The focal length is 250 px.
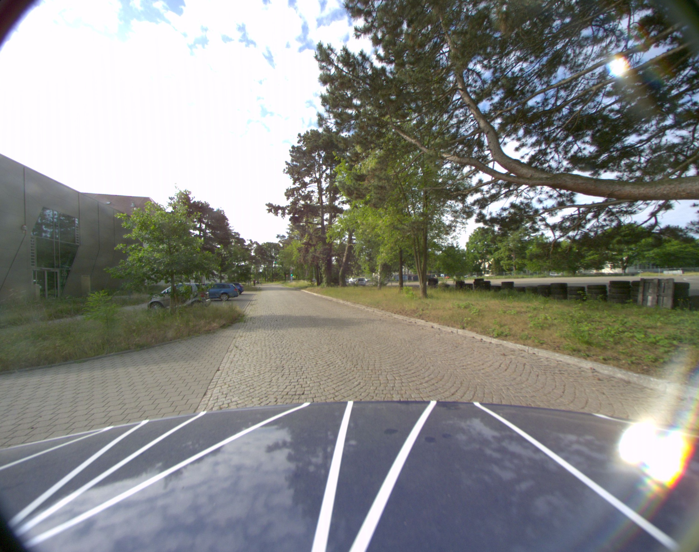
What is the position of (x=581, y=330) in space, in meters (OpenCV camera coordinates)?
(5.78, 1.30, 6.15)

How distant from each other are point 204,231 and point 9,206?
26.7 metres

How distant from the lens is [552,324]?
22.4ft

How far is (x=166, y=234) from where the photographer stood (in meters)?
9.66

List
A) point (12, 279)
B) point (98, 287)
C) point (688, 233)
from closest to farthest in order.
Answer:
point (688, 233)
point (12, 279)
point (98, 287)

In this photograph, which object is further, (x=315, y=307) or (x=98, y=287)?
(x=98, y=287)

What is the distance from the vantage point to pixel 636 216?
9040 mm

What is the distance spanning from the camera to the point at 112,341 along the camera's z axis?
6.05 meters

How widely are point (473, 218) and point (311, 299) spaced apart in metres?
13.4

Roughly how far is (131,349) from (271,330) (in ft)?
11.8

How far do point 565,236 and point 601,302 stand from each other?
3944 millimetres

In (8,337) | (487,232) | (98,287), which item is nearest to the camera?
(8,337)

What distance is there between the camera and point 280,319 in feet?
34.7

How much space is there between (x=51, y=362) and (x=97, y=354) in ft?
2.43

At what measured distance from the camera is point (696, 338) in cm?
456

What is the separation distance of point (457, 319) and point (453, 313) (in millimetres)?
1008

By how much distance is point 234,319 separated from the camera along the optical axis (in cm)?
1014

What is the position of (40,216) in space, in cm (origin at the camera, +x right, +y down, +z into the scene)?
(-2365, -471, 1870)

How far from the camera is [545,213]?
9.82 metres

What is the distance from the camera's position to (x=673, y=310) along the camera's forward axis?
862 cm

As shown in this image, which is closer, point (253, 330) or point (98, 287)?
point (253, 330)

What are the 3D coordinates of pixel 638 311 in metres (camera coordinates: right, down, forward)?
(9.64, 1.09, 8.23)

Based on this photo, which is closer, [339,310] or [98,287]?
[339,310]
